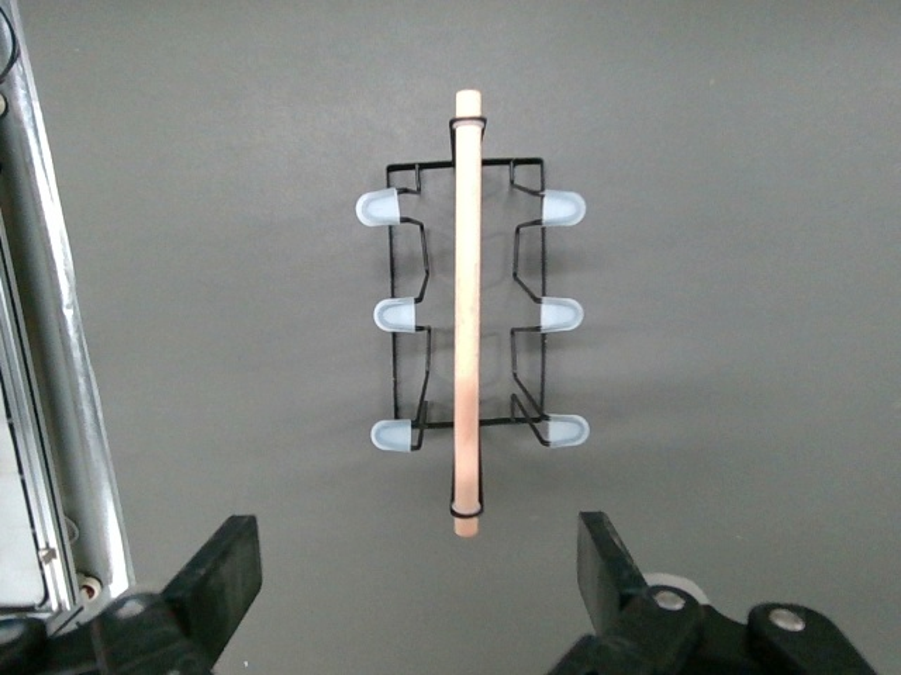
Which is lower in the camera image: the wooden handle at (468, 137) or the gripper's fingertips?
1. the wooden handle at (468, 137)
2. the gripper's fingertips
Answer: 2
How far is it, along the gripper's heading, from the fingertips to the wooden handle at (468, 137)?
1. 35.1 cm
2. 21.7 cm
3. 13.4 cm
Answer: 3
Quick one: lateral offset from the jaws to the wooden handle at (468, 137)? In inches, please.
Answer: right by 0.7 in
